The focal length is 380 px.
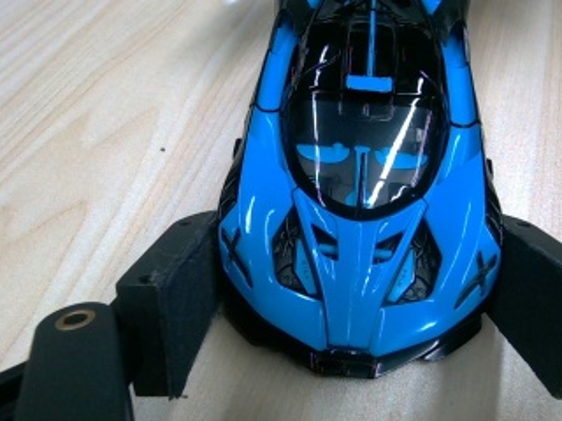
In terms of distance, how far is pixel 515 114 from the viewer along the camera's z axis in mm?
128

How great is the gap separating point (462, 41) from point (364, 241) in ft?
0.213

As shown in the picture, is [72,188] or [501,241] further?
[72,188]

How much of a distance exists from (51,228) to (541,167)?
0.509 feet

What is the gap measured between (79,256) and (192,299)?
0.059m

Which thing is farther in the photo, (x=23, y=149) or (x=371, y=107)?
(x=23, y=149)

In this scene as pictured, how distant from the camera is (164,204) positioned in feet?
0.399

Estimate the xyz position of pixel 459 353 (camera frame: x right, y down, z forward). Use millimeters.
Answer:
(45, 36, 93)

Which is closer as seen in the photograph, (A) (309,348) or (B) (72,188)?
(A) (309,348)

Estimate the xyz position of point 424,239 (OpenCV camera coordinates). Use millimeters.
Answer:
(30, 6, 78)

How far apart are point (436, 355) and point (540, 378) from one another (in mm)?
21

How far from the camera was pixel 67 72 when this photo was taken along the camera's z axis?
6.08 inches

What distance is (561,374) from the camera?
0.200ft

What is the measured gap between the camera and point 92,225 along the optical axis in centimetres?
12.0

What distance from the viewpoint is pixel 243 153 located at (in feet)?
0.297

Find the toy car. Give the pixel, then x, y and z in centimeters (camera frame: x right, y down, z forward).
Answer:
(364,218), at (1.8, 0.2, 8.0)

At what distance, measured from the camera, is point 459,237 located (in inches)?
2.99

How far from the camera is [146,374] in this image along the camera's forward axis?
65 millimetres
